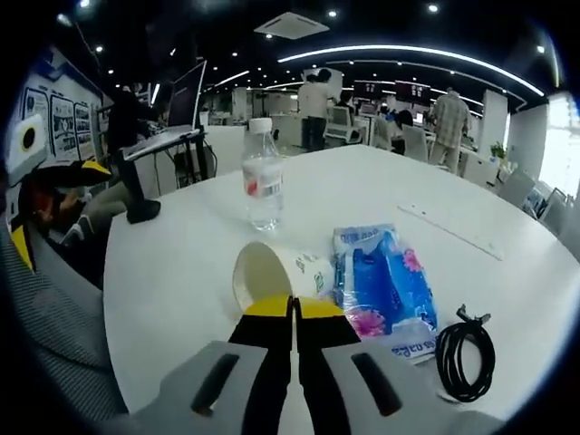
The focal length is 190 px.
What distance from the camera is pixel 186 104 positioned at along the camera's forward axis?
1.682ft

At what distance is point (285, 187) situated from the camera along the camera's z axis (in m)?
0.467

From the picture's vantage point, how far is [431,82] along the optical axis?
10.790ft

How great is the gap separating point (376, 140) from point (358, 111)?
40.97 inches

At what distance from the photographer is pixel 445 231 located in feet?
0.998

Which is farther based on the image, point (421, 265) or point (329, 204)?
point (329, 204)

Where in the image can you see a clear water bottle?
[262, 181]

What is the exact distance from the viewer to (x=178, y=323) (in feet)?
0.531

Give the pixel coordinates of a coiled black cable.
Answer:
[464, 353]

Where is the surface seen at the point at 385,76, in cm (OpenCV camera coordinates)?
(268.7, -403.0, 407.2)

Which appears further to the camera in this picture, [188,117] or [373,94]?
[373,94]

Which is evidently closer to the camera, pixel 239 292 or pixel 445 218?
pixel 239 292

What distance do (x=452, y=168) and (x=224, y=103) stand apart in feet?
20.161

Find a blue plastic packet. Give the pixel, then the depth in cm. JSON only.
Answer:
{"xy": [381, 281], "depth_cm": 18.1}

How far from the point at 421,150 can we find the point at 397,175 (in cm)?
144.1

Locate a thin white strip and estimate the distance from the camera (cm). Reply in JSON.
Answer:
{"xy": [453, 231], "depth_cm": 30.2}

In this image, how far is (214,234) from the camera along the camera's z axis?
12.06 inches

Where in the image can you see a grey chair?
(45, 317)

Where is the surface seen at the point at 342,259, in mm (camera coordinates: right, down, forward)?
(62, 60, 239)

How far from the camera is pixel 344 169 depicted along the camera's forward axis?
0.592 meters

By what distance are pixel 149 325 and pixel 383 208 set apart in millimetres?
455

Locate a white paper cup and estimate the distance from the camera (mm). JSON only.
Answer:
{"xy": [272, 270], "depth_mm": 142}

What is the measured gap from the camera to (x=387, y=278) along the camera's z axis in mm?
171
